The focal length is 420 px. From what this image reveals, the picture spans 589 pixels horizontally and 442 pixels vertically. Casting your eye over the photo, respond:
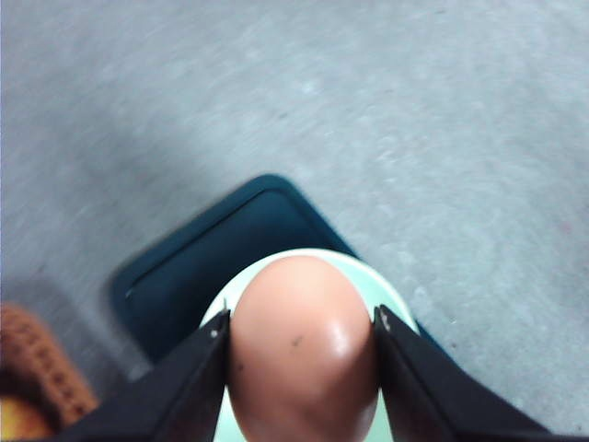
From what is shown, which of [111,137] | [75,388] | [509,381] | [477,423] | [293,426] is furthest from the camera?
[111,137]

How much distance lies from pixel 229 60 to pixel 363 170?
16.8 cm

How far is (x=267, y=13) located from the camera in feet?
1.41

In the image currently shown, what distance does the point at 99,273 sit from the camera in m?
0.31

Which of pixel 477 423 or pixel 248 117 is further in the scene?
pixel 248 117

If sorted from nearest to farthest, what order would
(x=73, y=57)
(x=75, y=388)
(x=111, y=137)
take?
(x=75, y=388), (x=111, y=137), (x=73, y=57)

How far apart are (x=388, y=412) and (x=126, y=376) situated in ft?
0.77

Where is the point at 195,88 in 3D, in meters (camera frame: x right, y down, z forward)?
(-0.101, -0.120, 0.384)

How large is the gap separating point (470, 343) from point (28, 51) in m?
0.46

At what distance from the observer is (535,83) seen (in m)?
0.44

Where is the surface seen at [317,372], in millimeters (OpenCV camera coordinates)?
(2, 35, 96)

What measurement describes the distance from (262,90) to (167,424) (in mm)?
356

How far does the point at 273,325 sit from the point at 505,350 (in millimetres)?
294

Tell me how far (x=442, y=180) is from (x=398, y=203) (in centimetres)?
5.1

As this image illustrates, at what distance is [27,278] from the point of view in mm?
301

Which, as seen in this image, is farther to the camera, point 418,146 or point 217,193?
point 418,146

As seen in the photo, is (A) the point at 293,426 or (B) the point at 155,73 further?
(B) the point at 155,73

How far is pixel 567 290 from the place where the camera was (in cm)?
35.8

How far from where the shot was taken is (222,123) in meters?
0.37

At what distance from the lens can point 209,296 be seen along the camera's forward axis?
0.31 meters

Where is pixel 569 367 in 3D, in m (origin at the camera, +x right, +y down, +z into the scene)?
(0.208, 0.117, 0.332)

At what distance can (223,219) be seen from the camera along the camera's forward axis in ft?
1.09

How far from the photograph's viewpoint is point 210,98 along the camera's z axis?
38.2 centimetres
